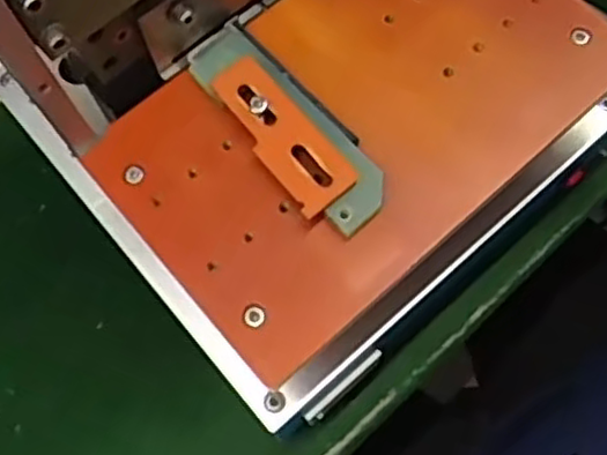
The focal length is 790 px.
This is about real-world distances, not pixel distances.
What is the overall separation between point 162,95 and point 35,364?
0.584ft

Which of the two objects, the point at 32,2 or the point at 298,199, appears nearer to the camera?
the point at 32,2

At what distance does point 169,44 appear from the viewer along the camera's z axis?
37.4cm

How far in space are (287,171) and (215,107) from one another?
49mm

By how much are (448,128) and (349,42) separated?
6.2cm

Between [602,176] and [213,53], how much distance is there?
0.239 m

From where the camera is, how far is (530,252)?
1.458ft

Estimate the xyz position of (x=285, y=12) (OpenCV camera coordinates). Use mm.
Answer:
(-9, -104, 374)

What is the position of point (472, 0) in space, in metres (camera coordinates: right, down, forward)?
(0.081, -0.110, 0.371)

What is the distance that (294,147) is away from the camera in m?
0.341

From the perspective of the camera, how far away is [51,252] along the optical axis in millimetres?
466

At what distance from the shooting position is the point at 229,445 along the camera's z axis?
0.427 meters

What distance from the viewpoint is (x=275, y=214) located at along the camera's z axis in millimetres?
346

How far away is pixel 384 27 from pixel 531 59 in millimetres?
70

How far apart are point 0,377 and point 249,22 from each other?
0.777 ft

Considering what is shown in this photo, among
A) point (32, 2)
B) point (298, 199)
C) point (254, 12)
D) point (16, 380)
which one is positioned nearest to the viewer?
point (32, 2)

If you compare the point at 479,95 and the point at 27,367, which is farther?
the point at 27,367

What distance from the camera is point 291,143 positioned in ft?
1.121

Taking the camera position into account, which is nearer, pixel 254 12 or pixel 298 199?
pixel 298 199

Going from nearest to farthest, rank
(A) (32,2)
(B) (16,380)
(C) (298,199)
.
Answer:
(A) (32,2)
(C) (298,199)
(B) (16,380)

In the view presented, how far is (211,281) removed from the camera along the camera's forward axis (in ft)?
1.115

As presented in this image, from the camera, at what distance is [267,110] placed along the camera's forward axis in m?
0.345

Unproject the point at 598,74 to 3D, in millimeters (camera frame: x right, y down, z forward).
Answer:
(135, -70, 355)
